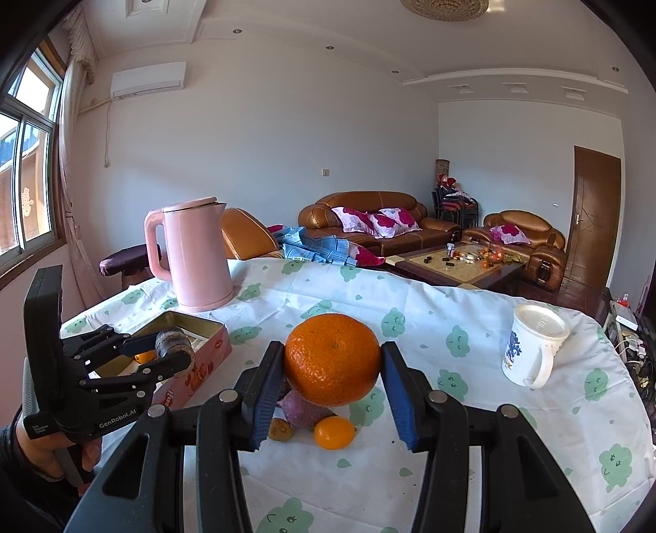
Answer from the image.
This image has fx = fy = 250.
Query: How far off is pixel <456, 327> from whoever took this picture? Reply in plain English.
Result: The camera sees pixel <456, 327> at a depth of 40 cm.
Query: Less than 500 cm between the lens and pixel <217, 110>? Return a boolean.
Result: True
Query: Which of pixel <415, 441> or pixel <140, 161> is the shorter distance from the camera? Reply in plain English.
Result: Measured from the camera, the closer of pixel <415, 441> and pixel <140, 161> is pixel <415, 441>.
